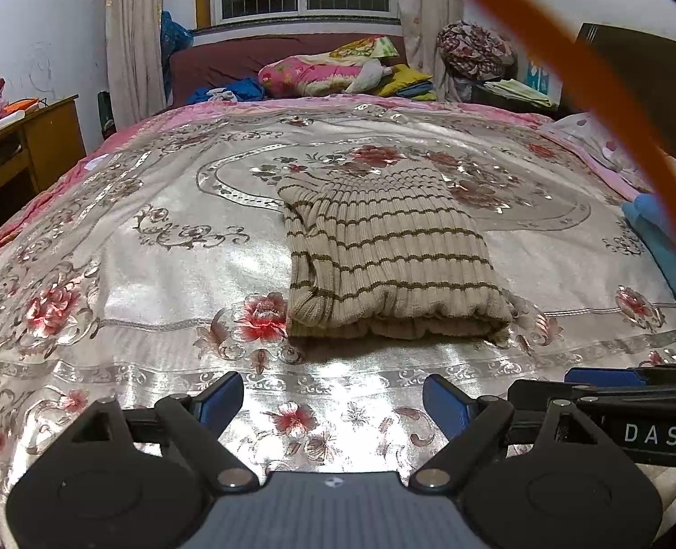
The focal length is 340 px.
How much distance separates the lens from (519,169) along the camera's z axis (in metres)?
0.616

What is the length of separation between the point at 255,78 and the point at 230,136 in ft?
5.087

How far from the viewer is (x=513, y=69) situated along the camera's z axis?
1.671m

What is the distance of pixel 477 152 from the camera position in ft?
2.187

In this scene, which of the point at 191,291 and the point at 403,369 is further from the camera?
the point at 191,291

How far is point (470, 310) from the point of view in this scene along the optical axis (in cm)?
23.6

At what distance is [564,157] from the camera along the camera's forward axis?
0.778 meters

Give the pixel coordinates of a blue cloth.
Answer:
[660, 240]

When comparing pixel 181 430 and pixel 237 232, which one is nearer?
pixel 181 430

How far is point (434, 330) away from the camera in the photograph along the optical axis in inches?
9.71

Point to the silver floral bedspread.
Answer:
[150,267]

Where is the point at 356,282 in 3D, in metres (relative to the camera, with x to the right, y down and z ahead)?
(0.014, 0.006, 0.242)

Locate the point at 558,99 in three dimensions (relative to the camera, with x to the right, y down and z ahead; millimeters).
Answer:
(1161, -956, 1321)

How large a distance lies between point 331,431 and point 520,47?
2.375 meters

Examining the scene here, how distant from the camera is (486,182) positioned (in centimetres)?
53.1

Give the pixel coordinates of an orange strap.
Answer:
(601, 86)

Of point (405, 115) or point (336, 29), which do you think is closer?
point (405, 115)

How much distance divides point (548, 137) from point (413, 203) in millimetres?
960

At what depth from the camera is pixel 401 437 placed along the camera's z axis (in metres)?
0.191

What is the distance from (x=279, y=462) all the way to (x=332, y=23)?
2.437 meters
